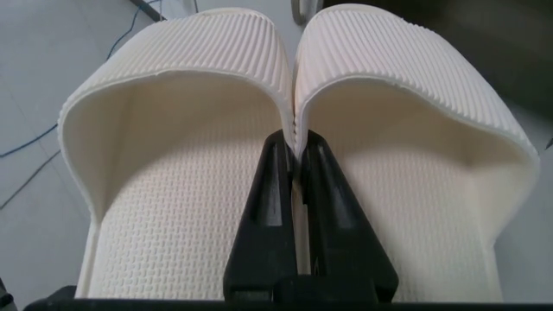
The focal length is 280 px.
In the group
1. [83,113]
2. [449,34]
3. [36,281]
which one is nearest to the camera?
[83,113]

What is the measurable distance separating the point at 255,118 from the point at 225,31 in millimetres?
64

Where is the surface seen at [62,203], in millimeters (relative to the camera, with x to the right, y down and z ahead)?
(-741, 170, 977)

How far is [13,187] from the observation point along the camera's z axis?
96.8 cm

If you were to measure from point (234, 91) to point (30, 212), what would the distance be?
1098mm

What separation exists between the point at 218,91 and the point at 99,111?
79 mm

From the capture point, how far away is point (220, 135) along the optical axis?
0.216m

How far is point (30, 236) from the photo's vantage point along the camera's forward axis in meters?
0.891

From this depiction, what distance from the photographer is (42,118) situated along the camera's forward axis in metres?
1.146

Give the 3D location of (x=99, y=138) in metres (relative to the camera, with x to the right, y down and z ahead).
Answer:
(-0.115, -0.011, 0.185)

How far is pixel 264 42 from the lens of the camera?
182 millimetres

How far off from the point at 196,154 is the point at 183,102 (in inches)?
1.58

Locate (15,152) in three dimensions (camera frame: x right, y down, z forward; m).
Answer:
(-0.952, -0.008, 1.031)

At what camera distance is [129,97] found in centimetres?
19.7

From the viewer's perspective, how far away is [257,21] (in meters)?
0.204

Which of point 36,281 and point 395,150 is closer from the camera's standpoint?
point 395,150

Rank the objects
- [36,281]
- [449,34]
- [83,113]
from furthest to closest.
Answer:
[36,281], [449,34], [83,113]

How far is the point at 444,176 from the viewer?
19.7 centimetres

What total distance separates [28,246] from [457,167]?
1.160 m

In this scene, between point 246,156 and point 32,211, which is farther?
point 32,211

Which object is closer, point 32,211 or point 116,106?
point 116,106

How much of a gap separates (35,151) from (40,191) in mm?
176

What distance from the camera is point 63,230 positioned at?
3.028ft
